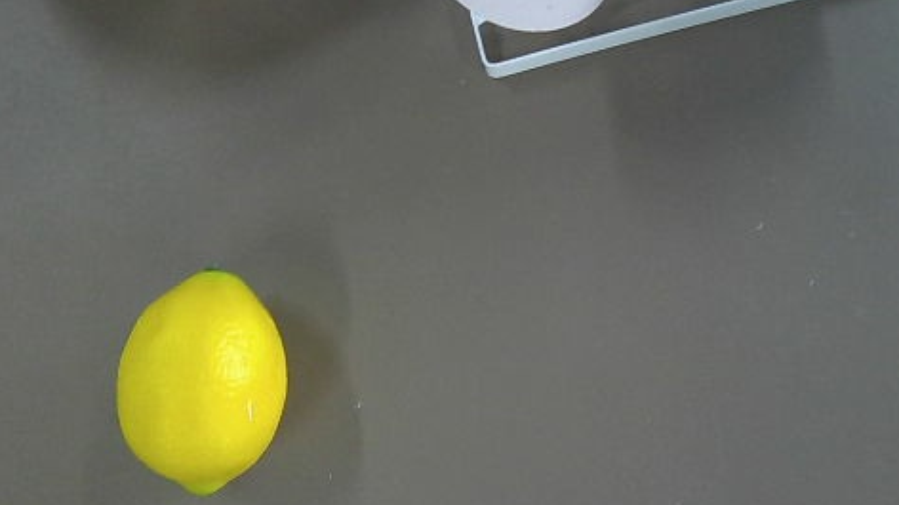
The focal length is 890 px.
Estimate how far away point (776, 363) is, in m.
0.40
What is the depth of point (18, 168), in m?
0.44
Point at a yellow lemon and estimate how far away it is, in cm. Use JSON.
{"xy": [202, 359], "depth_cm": 35.3}
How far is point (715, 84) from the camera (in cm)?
42.0
